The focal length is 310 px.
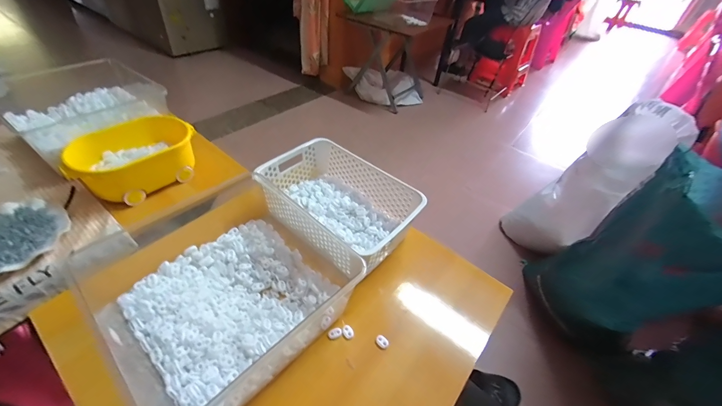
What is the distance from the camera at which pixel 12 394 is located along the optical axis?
2.081 ft

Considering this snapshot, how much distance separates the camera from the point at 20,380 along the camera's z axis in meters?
0.65

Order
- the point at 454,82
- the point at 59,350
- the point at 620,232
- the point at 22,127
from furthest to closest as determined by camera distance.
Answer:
the point at 454,82
the point at 620,232
the point at 22,127
the point at 59,350

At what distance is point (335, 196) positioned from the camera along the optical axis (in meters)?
0.70

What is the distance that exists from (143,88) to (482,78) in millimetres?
2443

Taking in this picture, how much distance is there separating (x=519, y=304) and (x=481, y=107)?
1.58 meters

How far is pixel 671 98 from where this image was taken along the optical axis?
5.669ft

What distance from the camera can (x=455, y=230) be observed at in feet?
5.82

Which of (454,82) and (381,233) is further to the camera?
(454,82)

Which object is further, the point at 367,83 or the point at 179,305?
the point at 367,83

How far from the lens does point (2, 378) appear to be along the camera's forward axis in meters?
0.62

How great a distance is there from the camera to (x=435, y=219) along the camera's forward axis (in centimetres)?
179.9

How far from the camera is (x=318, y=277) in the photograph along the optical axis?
55.9 cm

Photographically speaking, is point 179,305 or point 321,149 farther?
point 321,149

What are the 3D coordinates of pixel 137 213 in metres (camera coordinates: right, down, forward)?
(-0.480, 0.023, 0.668)

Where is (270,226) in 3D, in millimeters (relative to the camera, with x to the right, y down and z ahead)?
(-177, 47, 609)

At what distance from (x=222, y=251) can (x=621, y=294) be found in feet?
3.43

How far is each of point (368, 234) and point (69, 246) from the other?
564 mm

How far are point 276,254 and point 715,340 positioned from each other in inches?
42.27

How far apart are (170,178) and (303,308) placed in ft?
1.48

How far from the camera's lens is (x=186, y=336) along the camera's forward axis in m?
0.45

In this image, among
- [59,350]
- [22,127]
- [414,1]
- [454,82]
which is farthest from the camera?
[454,82]

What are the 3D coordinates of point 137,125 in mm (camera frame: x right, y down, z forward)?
(-534, -186, 742)
